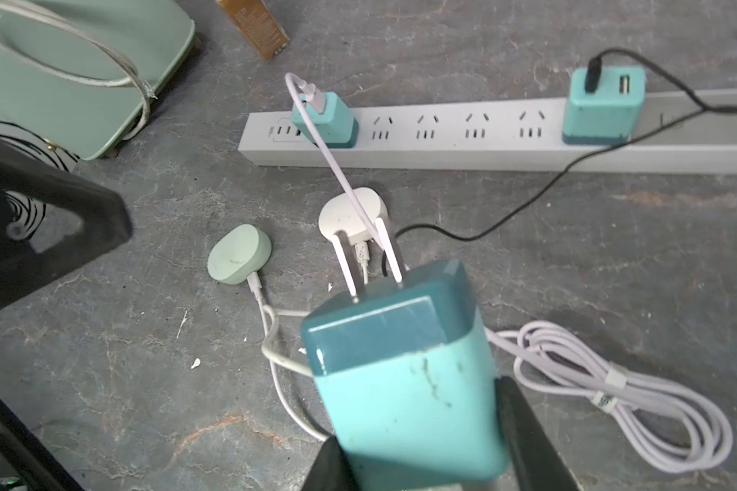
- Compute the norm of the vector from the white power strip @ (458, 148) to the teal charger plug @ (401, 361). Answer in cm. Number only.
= 24.8
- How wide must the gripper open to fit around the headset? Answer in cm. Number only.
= 6.2
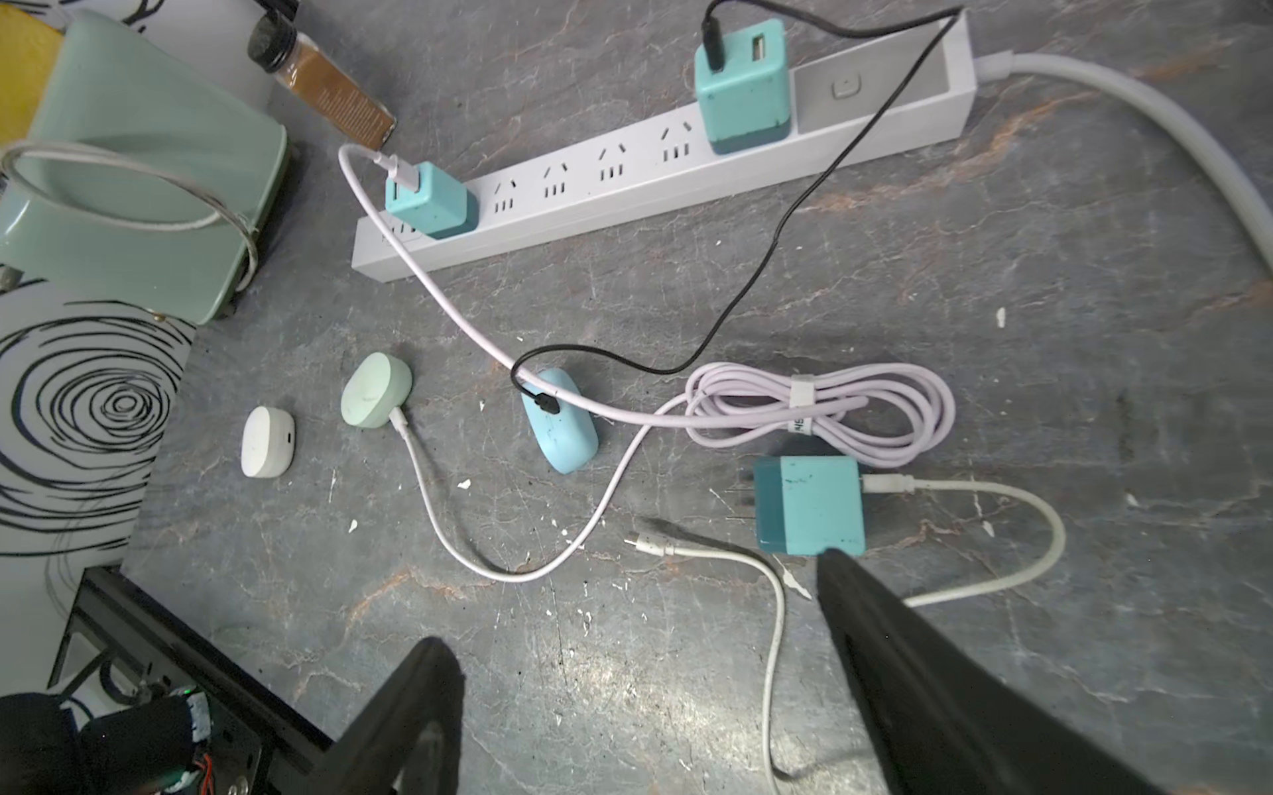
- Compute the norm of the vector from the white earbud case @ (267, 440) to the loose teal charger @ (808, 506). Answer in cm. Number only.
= 44.4
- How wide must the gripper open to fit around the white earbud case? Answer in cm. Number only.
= 4.9
